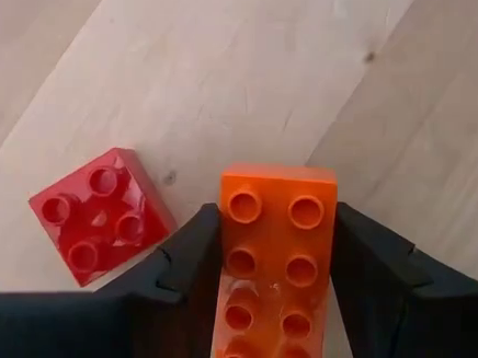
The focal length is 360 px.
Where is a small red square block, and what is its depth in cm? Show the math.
Pixel: (104, 216)
Edge pixels: (77, 169), (129, 258)
Apparent size = √((129 - 77)² + (258 - 169)²) = 103 px
True size ≈ 3.1 cm
Distance from the camera = focal length · true size / apparent size = 360 · 3.1 / 103 = 10.8 cm
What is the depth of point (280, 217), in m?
0.096
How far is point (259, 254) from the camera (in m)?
0.097
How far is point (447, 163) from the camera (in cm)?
13.1
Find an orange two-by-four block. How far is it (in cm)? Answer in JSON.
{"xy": [277, 198], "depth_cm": 9.5}
